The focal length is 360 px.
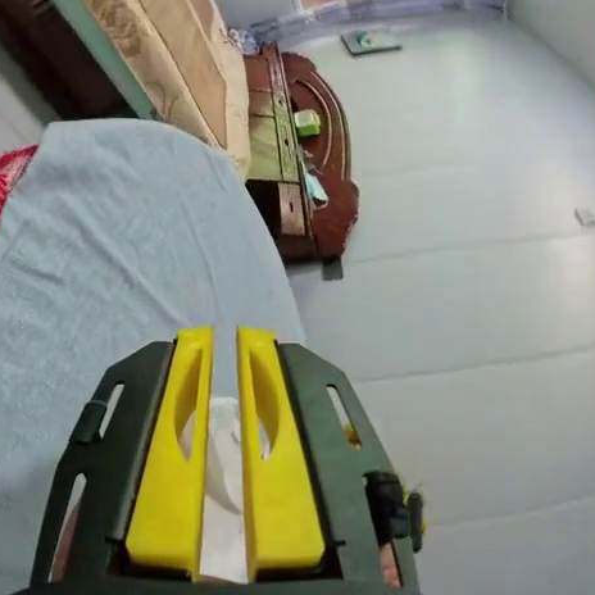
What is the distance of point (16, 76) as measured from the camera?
133.8cm

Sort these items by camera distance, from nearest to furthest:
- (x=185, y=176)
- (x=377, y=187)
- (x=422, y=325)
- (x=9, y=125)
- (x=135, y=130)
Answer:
(x=135, y=130), (x=185, y=176), (x=9, y=125), (x=422, y=325), (x=377, y=187)

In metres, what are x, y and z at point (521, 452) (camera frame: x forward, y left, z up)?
(1.551, -1.159, -0.716)

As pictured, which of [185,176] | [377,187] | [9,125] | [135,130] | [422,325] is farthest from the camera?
[377,187]

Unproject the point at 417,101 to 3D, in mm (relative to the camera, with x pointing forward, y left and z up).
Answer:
(2999, -1130, 1754)

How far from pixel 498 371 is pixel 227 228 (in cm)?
166.9

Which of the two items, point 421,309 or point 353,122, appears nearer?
point 421,309

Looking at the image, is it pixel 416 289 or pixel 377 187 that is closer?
pixel 416 289

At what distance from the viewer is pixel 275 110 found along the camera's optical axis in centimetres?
287.2

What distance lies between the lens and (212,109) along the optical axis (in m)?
2.201

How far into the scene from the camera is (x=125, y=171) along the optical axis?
0.394 metres

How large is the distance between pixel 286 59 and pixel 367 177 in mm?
2184

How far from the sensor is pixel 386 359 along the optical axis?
194.9cm

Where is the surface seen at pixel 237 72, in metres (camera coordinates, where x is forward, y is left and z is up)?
(2.987, 0.457, 2.081)

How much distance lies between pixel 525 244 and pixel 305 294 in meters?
1.446

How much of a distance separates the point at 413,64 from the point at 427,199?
1986 millimetres

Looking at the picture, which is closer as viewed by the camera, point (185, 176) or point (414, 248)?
point (185, 176)

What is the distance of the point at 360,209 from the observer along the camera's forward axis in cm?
250.2

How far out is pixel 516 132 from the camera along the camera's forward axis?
8.426ft

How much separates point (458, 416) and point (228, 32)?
408.3 centimetres

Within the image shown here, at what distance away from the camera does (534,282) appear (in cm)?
195.7

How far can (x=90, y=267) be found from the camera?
0.306 metres

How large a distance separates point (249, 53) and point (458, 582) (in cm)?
488.0
